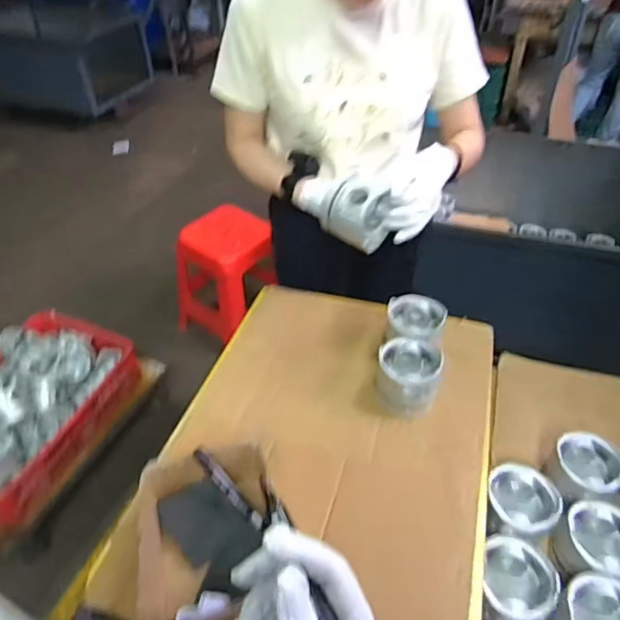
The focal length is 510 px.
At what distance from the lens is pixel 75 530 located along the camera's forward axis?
148.4 cm

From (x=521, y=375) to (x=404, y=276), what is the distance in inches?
15.63

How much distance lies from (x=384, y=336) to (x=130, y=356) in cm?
98.7

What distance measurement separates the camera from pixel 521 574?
2.356 feet

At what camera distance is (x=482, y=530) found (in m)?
0.716

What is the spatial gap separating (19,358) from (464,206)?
1721 millimetres

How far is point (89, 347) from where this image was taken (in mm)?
1653

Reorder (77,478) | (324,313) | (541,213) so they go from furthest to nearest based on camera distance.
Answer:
(541,213), (77,478), (324,313)

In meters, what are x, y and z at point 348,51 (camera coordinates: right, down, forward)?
(0.065, -0.433, 0.831)

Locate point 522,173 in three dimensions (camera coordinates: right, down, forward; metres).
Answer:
(0.830, -0.537, 1.967)

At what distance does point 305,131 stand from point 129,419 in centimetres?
113.9

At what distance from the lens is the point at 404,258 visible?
4.191ft

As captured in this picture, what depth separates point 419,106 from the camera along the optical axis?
917 millimetres

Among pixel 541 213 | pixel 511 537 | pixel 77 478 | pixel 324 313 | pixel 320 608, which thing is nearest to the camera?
pixel 320 608

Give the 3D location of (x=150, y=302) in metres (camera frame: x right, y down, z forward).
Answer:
(-0.853, -0.043, 2.718)

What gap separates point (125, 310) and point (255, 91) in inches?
80.89

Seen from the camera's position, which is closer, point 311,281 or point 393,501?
point 393,501

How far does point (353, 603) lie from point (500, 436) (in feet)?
2.360

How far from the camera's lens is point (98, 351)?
1.674m

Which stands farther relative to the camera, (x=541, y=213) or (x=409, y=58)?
(x=541, y=213)

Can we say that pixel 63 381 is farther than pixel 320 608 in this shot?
Yes

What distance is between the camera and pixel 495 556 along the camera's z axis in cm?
73.4

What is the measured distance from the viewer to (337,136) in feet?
2.867
